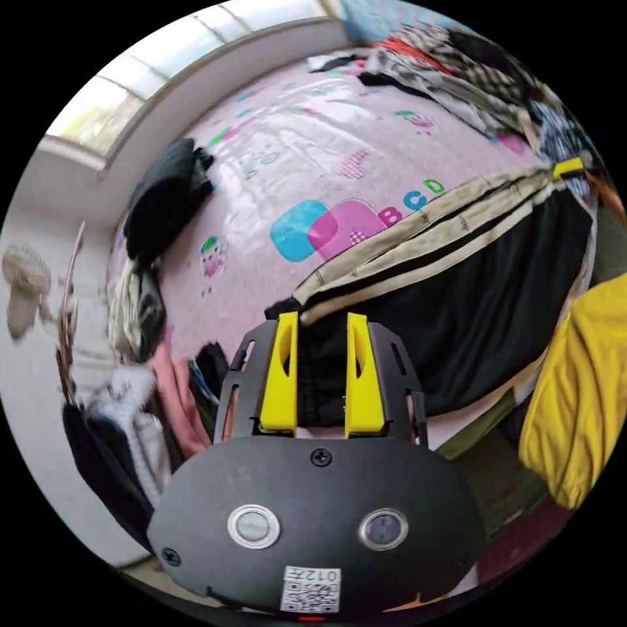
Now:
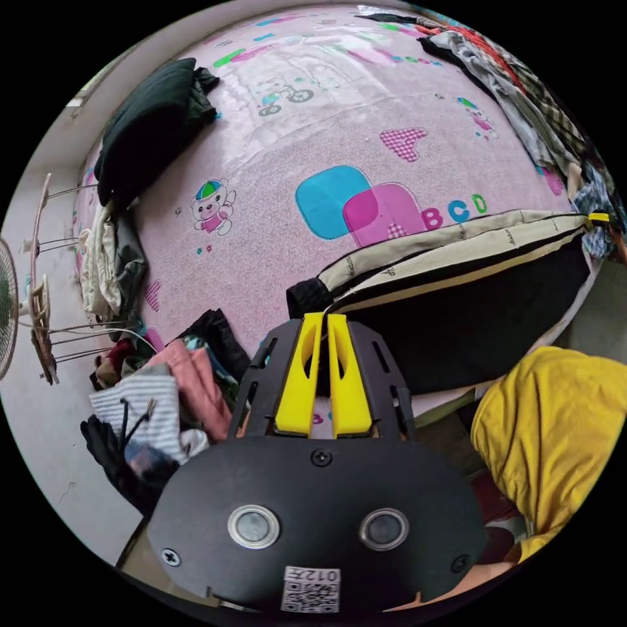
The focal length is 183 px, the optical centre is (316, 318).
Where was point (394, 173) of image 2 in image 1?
[346, 192]
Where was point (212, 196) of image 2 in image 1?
[212, 248]
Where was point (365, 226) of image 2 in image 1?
[328, 242]
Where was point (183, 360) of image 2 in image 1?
[163, 364]
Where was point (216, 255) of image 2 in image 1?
[214, 295]
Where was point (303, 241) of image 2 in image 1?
[279, 269]
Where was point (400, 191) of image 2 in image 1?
[354, 204]
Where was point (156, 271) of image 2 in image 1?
[171, 316]
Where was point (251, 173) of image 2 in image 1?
[238, 226]
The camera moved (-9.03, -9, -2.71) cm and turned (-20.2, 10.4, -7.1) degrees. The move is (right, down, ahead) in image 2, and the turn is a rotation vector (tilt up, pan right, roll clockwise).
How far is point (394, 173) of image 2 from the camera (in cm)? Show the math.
Match in image 1: (346, 192)
Lens distortion: too large to triangulate
Depth ≈ 25.2 cm
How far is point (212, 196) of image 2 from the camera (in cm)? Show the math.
Match in image 1: (212, 248)
Lens distortion: too large to triangulate
Depth ≈ 30.6 cm
